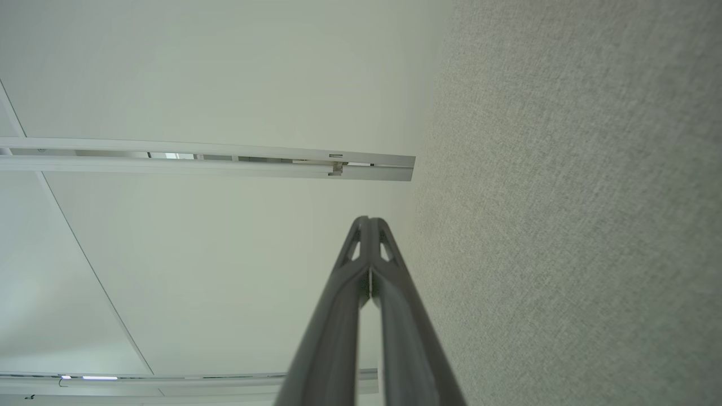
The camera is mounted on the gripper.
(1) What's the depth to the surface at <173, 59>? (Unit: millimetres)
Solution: 544mm.
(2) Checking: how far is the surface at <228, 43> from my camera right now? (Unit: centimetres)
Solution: 54.0cm.
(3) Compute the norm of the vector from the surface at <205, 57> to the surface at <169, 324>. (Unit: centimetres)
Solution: 84.5cm.
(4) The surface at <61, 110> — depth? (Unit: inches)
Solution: 22.2in.
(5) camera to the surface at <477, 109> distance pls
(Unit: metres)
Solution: 0.241m.
